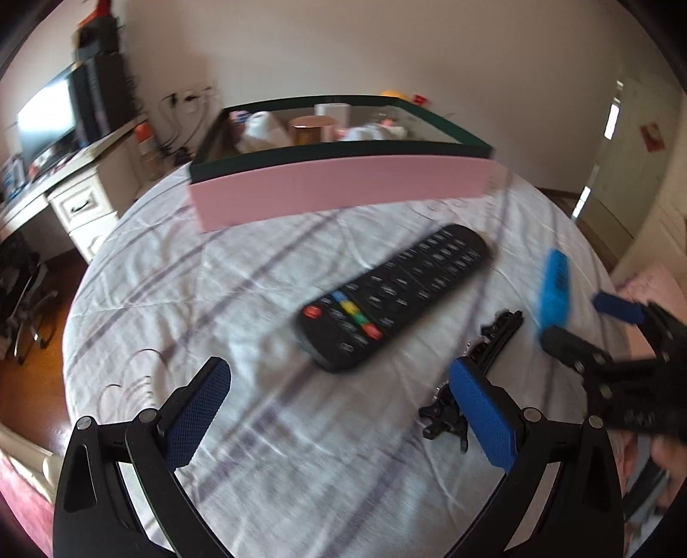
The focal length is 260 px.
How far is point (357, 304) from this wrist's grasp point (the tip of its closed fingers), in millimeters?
27

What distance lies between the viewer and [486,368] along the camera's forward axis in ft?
0.391

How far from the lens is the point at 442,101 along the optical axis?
116.3 centimetres

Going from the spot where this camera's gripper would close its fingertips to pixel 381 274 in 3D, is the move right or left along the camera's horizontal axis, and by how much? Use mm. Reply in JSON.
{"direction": "right", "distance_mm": 26}

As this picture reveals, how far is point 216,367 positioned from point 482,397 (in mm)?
100

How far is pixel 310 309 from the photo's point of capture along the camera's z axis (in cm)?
13.8

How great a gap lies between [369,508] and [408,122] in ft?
1.451

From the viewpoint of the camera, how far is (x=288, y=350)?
0.132 meters

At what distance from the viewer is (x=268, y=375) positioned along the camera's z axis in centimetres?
12.2

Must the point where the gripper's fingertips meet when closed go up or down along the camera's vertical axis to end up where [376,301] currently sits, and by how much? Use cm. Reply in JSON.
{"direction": "up", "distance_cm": 2.5}

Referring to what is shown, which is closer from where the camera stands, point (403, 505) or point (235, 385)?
point (403, 505)

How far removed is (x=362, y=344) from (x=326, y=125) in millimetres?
207

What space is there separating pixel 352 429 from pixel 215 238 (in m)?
0.166

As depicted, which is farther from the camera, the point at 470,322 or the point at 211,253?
the point at 211,253

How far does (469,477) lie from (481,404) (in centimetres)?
5.0

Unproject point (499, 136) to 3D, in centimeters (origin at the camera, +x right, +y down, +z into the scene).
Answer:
(111.9, -101.0, 137.1)

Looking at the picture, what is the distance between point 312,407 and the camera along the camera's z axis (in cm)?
11.3

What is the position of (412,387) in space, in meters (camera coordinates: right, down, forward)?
(0.037, 0.052, 0.120)

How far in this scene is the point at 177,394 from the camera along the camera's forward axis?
0.075m

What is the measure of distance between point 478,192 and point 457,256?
0.425 feet

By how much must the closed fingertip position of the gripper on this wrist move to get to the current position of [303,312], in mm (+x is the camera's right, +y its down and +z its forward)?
(-18, -19, 7)

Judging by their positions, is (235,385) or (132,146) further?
(132,146)

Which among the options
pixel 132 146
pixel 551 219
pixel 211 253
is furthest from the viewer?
pixel 132 146

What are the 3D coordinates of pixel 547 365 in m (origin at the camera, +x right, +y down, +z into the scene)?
(0.132, 0.052, 0.121)

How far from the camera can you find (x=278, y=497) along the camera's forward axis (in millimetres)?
82

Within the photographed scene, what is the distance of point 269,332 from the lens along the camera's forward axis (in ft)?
0.455

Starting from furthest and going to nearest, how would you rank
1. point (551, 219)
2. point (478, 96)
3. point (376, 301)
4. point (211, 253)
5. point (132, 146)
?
point (478, 96), point (132, 146), point (551, 219), point (211, 253), point (376, 301)
